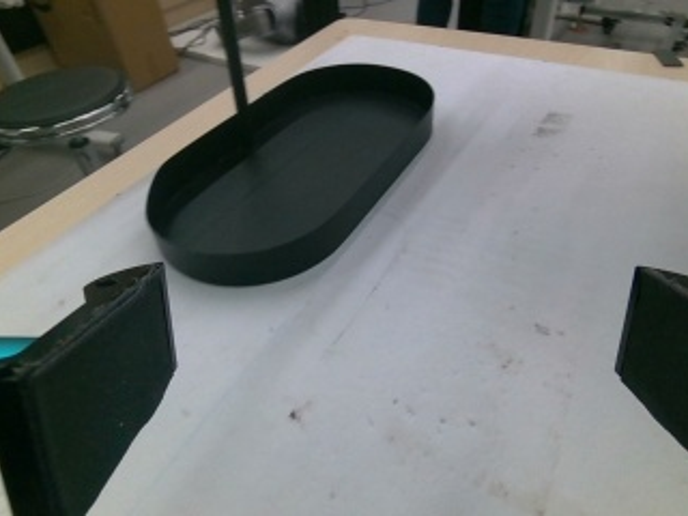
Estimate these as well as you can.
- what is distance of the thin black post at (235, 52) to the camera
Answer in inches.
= 14.3
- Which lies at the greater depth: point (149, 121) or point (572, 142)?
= point (149, 121)
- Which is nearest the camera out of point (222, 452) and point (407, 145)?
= point (222, 452)
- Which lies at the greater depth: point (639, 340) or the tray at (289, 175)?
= tray at (289, 175)
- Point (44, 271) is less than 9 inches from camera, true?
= No.
